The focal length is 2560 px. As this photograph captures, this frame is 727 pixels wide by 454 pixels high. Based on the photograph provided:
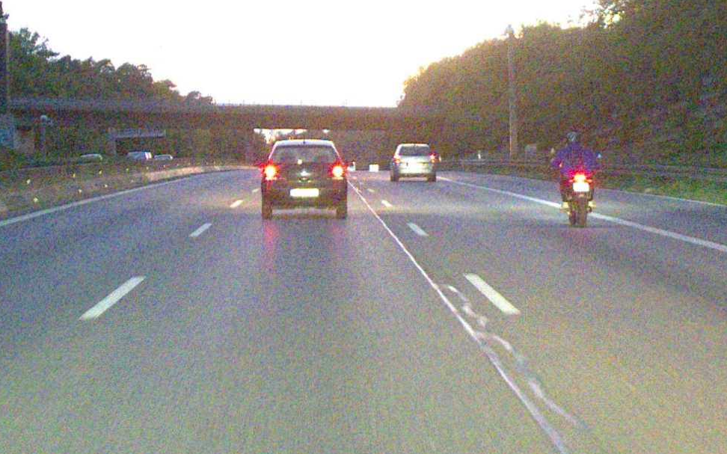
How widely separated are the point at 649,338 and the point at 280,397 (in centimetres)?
491

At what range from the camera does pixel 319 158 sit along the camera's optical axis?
1806 inches

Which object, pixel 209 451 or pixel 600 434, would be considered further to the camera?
pixel 600 434

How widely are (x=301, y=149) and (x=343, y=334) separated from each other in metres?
27.0

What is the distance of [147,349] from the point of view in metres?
17.5

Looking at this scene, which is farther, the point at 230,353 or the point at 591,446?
the point at 230,353

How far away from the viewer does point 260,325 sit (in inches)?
775

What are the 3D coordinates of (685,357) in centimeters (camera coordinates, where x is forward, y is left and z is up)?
(1709, -214, -87)

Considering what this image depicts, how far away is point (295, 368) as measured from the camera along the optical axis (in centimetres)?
1625

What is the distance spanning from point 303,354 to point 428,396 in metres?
2.95

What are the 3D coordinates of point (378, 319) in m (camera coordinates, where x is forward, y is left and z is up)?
(20.06, -0.12, -0.72)

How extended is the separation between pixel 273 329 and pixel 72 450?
7.22 metres

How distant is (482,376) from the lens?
51.3ft

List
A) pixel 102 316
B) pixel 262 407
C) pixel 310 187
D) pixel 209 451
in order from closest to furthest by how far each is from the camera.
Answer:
1. pixel 209 451
2. pixel 262 407
3. pixel 102 316
4. pixel 310 187

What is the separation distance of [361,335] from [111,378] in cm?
378

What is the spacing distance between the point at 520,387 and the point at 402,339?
10.8 ft

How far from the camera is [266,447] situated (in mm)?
12204

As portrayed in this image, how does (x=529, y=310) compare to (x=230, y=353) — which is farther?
(x=529, y=310)

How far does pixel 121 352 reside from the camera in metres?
17.4

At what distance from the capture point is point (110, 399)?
46.9 feet

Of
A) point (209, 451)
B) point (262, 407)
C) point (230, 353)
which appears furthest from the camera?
point (230, 353)

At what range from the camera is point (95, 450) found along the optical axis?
12150mm

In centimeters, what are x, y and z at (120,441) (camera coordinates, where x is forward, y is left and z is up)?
(1236, 117, -103)
